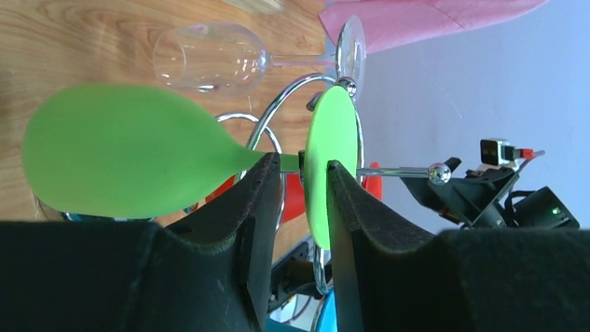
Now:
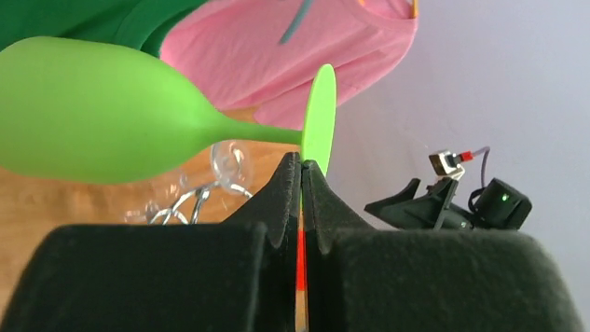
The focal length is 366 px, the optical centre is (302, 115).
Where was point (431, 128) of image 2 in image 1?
[474, 99]
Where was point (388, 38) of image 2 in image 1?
out of view
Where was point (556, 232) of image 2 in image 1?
hidden
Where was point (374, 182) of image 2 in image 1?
[390, 133]
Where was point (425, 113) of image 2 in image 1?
[475, 82]
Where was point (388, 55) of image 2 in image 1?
[519, 0]
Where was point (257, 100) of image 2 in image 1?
out of view
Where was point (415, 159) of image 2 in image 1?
[443, 124]
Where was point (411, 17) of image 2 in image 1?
out of view
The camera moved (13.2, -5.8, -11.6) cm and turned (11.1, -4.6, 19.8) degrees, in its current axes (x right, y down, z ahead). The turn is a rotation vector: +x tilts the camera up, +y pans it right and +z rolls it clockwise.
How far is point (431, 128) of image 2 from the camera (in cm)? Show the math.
Match in image 1: (474, 99)
Lens distortion: small
Without the rotation = (474, 99) rotated by (-11.1, 4.6, -19.8) degrees = (506, 105)
Disparity in x = 506 - 431 = 75 px
Pixels from centre = 506 - 302 = 204 px
Depth = (focal length * move right - pixels from centre * move ahead) / disparity = (366 * 13.2 - 204 * (-11.6)) / 75 = (4831.2 - (-2366.4)) / 75 = 7197.6 / 75 = 96.0 cm
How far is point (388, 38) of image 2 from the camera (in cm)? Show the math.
Match in image 1: out of view, so can't triangulate
Depth by eye ~ 59.2 cm
